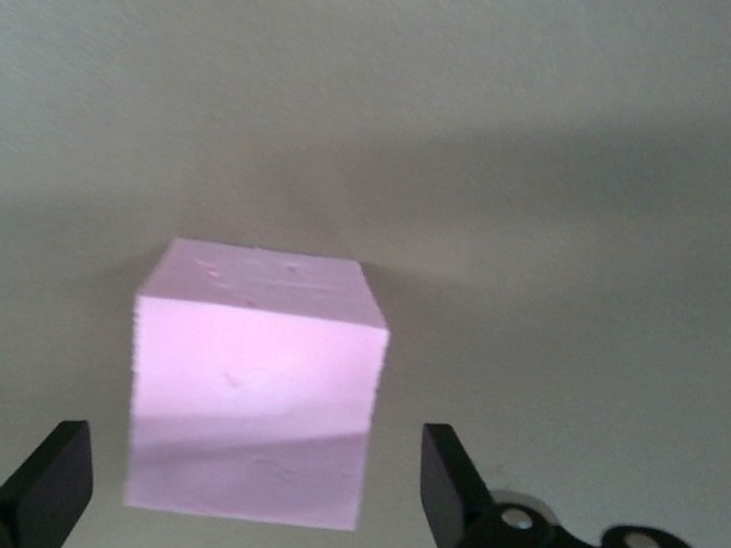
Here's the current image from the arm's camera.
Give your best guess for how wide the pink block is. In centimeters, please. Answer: 5.9 cm
